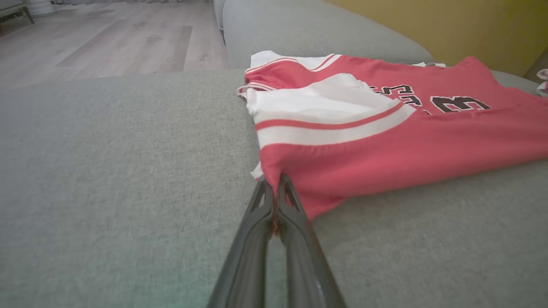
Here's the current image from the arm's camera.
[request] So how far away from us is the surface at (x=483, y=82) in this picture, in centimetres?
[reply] I'd estimate 29.6 centimetres.
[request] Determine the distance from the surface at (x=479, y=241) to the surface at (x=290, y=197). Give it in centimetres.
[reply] 13.0 centimetres or so.
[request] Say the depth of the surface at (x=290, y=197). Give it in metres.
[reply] About 0.090 metres.
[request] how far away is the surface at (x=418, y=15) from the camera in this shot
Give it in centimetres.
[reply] The surface at (x=418, y=15) sits about 65.9 centimetres away.
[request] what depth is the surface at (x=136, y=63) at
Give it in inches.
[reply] About 47.0 inches from the camera.
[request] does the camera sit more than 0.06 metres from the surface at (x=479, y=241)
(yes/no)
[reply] yes
